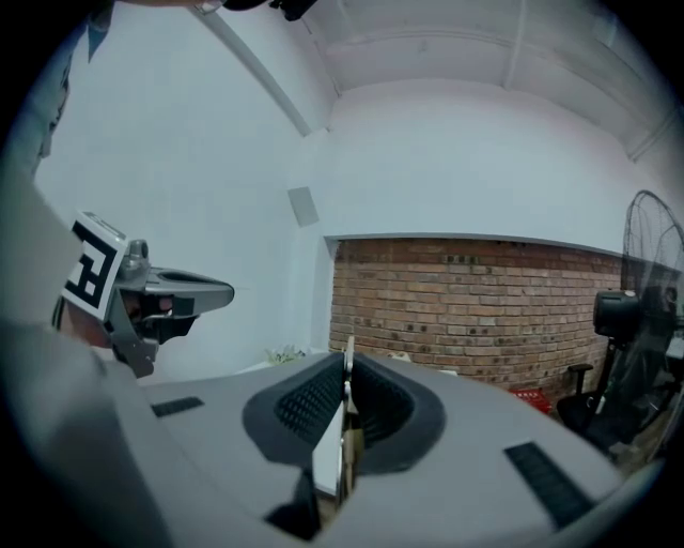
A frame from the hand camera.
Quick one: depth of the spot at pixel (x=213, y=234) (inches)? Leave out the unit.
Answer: 19.4
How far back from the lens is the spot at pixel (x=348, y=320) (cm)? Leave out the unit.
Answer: 101.4
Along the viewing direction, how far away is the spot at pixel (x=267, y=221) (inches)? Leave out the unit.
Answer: 29.6
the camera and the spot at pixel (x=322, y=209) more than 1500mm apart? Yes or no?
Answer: No.
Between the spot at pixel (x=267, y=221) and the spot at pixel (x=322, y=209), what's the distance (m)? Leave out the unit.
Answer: 0.344
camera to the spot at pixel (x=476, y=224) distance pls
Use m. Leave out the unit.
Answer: 0.689
